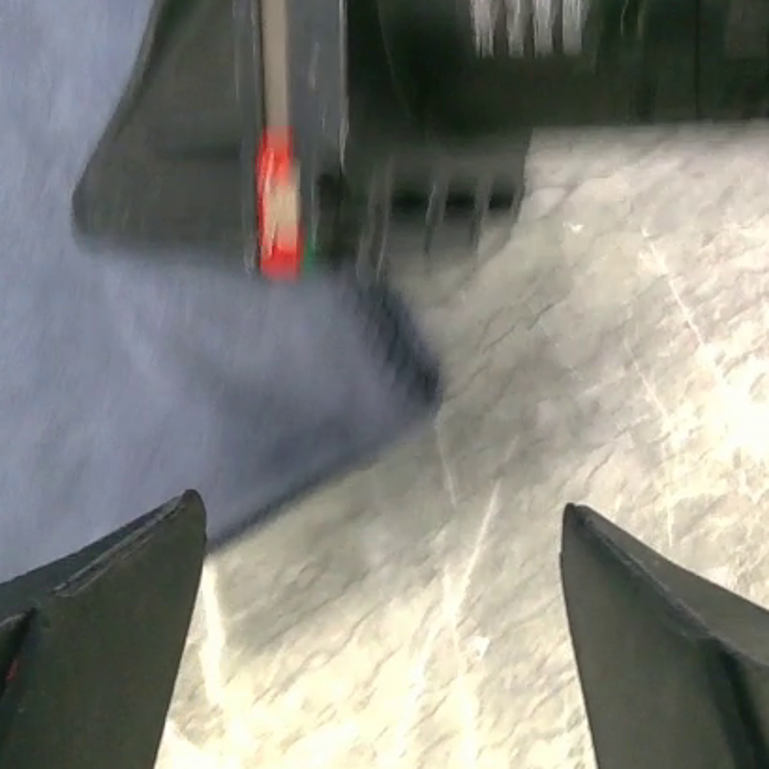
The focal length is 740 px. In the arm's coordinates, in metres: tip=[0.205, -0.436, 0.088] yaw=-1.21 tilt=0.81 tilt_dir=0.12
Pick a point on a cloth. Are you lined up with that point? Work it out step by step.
Cloth: pixel (23, 387)
Going straight down, the gripper lands at: (333, 465)
Error right in the image ≈ -0.084 m
Error up in the image ≈ 0.023 m
Image right, in the arm's axes = (cos(yaw), sin(yaw)) = (cos(-1.21), sin(-1.21)) = (0.353, -0.936)
Image up, in the arm's axes = (-sin(yaw), cos(yaw)) = (0.936, 0.353)
Move = error right × image right + error up × image up = -0.084 × (0.353, -0.936) + 0.023 × (0.936, 0.353) = (-0.008, 0.087) m
New position = tip + move = (0.205, -0.436) + (-0.008, 0.087) = (0.197, -0.349) m
Distance to move = √((-0.008)² + 0.087²) = 0.087 m
Lined up (within 0.02 m)? 0.087 ≥ 0.02, so no
